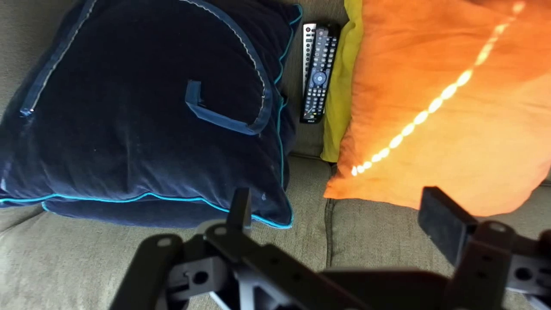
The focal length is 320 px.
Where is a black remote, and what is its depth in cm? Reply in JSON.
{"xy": [328, 31], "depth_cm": 59.0}
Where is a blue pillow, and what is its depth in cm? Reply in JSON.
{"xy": [148, 125], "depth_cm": 38.5}
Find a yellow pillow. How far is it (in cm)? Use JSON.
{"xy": [339, 98], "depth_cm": 63.8}
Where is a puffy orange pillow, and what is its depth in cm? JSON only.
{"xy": [448, 130], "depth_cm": 46.8}
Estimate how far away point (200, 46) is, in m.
0.431
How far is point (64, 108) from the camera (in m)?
0.405
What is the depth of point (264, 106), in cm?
42.5
